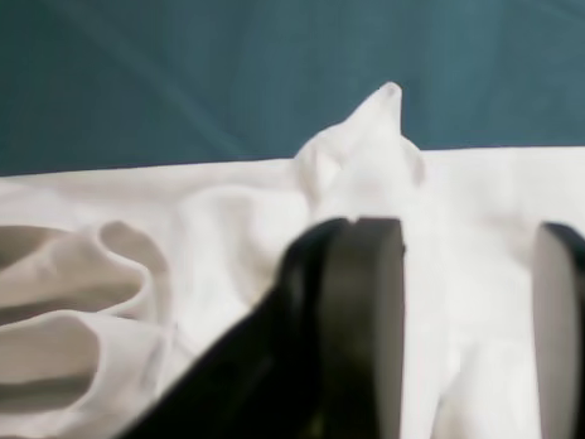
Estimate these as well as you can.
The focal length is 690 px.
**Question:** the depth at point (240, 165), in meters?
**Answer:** 0.274 m

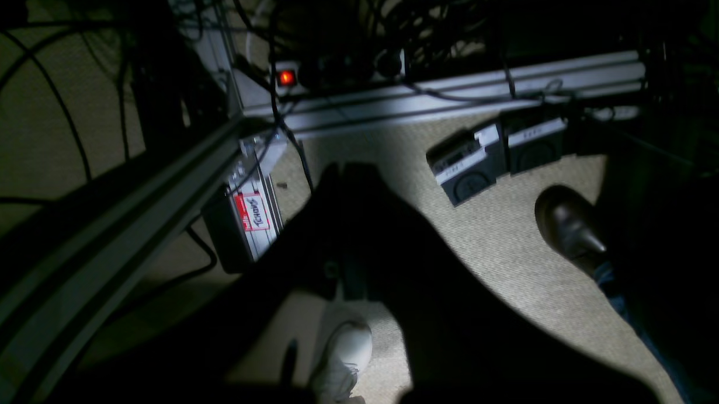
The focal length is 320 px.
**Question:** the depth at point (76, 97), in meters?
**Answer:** 0.617 m

